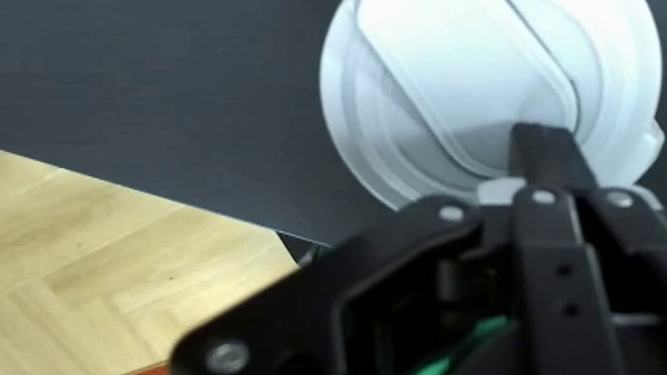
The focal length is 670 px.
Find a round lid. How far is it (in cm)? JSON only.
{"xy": [491, 32], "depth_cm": 16.0}
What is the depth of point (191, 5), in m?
0.40
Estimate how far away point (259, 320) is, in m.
0.09
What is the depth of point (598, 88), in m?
0.17
